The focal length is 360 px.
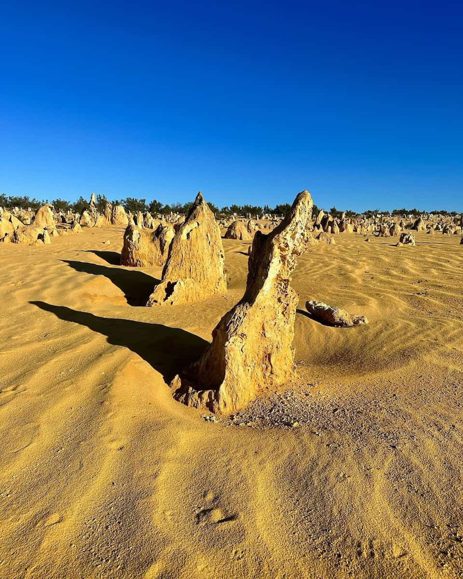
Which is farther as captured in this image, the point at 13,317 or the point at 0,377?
the point at 13,317

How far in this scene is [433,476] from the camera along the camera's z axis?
7.45ft

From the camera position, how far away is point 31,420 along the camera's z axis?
2.72 m

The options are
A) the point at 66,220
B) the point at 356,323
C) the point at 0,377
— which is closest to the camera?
the point at 0,377

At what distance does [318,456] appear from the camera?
8.04ft

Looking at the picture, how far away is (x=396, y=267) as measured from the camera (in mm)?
9039

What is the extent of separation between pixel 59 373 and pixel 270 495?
2.36 metres

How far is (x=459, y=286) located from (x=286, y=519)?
6.46 metres

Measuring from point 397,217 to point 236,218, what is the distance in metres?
23.7

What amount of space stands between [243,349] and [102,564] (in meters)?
1.92

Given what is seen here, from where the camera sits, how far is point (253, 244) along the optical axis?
13.1ft

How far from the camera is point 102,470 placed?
2.24 metres

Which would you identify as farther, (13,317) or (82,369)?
(13,317)

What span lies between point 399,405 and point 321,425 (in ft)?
2.68

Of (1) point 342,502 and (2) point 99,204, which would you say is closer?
(1) point 342,502

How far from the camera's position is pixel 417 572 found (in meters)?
1.67

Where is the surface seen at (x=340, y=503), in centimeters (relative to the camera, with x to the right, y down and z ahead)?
(63, 123, 206)

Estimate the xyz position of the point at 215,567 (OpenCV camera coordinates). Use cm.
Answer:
(-7, 129, 166)

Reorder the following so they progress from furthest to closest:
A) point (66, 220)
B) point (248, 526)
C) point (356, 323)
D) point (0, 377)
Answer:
point (66, 220) → point (356, 323) → point (0, 377) → point (248, 526)

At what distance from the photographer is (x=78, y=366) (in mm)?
3580

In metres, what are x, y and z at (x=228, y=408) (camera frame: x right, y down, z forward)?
(-0.03, 1.02, 3.04)

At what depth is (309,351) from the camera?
15.4ft

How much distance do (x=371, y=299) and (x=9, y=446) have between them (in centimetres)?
558
